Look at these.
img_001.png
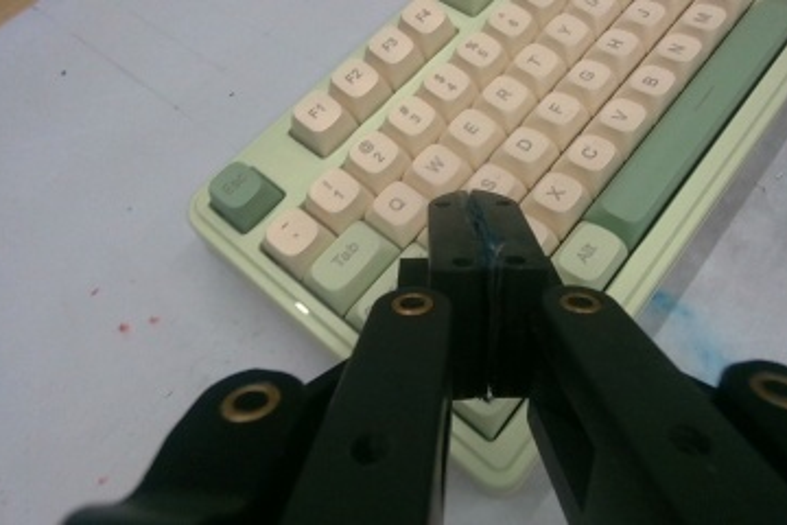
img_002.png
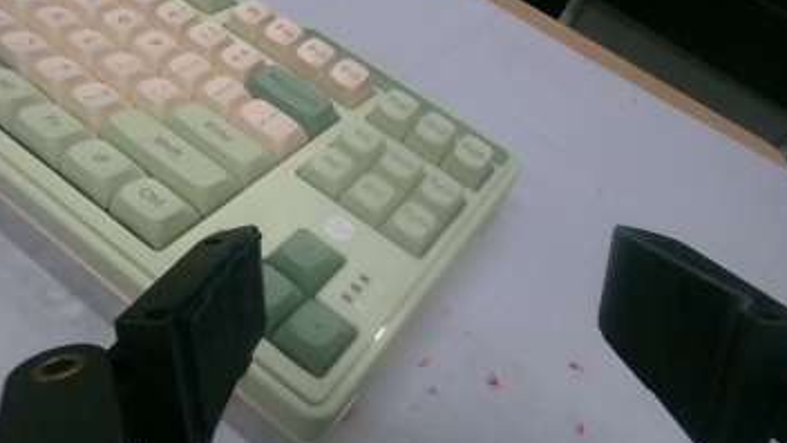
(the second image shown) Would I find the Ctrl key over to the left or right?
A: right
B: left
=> B
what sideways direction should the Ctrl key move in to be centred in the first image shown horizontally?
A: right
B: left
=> A
